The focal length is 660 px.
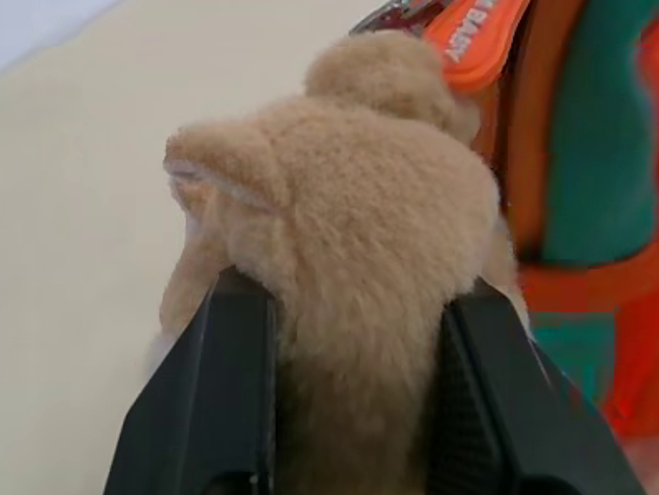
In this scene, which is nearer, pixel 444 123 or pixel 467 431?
pixel 467 431

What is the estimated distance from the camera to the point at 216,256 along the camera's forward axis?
0.086m

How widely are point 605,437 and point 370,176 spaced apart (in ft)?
0.125

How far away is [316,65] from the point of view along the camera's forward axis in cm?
10.7

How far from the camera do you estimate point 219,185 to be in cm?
8.3

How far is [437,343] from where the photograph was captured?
7.2 cm

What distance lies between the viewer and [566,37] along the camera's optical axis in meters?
0.115

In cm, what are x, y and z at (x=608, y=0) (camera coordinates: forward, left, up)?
(11.0, -4.7, 4.1)

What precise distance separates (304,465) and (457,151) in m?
0.046

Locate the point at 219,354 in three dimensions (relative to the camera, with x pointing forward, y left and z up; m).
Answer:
(0.065, 0.011, -0.011)

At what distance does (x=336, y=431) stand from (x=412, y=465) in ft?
0.035

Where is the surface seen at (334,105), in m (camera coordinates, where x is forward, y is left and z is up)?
(0.094, -0.001, 0.020)

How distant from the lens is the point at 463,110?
10.2 centimetres

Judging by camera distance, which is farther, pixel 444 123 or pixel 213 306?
pixel 444 123

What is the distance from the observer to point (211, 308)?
0.071 metres

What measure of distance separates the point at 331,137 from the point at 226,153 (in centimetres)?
1.4

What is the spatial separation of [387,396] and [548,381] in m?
0.017

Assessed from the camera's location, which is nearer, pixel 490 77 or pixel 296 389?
pixel 296 389

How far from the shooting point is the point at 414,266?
7.3cm

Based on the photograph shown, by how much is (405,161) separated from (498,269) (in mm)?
20

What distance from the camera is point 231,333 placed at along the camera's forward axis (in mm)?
67
